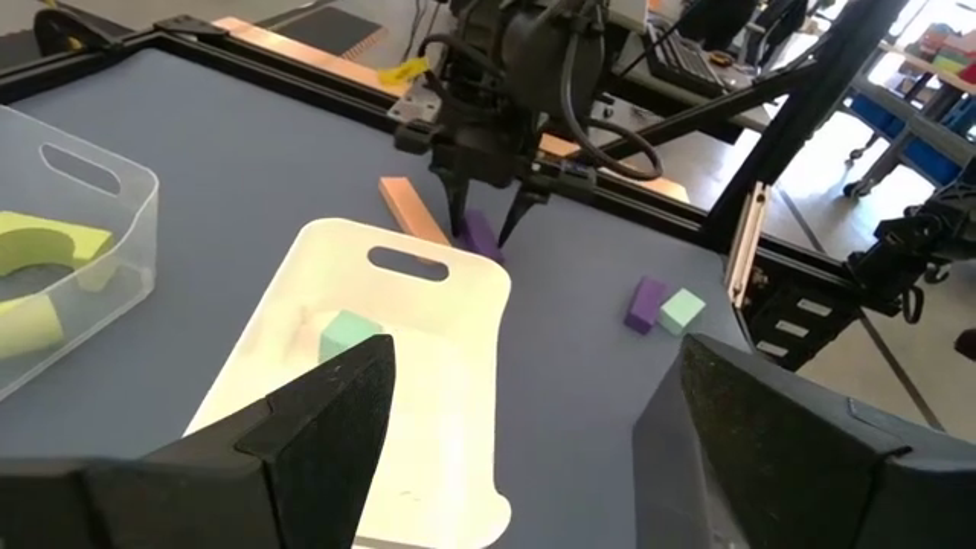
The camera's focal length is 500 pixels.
Input: How far is it, along the gripper's heading, from the fingertips to the purple bar at (482,235)? I need it in metres.
Output: Approximately 0.37 meters.
Input: Measure the sideways offset of the purple bar at (482,235) from the jaws. I need it in metres.
Output: Just about 0.02 meters left.
